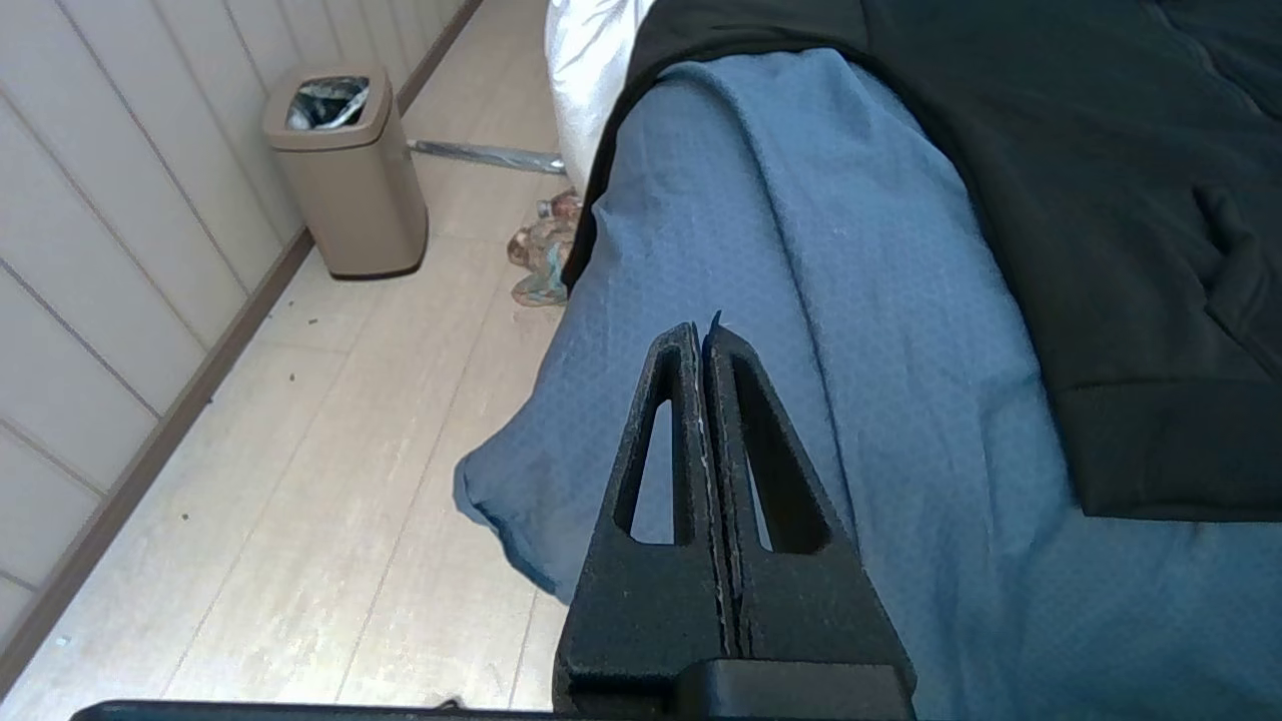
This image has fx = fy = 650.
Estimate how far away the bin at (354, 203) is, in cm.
109.8
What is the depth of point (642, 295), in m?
0.381
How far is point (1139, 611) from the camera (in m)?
0.343
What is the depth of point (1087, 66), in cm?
49.2
